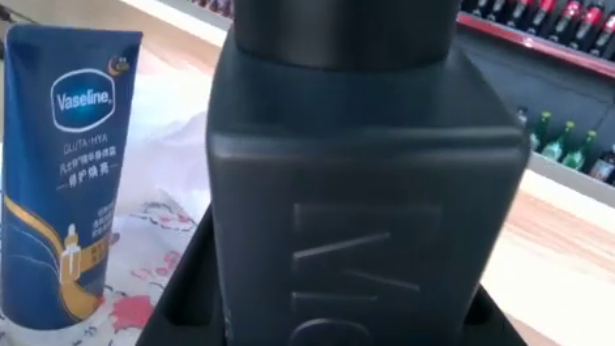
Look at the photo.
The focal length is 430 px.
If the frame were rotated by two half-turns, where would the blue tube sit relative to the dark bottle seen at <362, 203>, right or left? left
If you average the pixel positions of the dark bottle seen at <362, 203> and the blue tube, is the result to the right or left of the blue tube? right
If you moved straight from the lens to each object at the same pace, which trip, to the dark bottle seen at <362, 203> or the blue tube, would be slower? the blue tube
